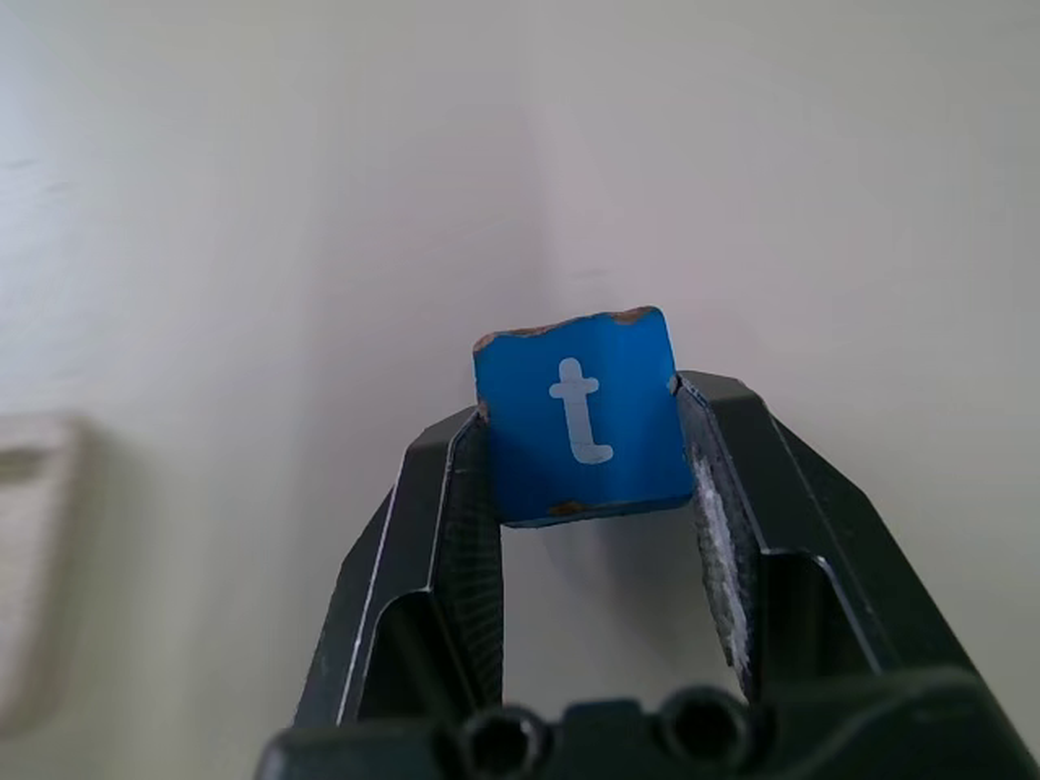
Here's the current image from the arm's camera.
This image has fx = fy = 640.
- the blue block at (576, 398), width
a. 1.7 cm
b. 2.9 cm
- b
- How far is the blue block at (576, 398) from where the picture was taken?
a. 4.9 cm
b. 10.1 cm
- b
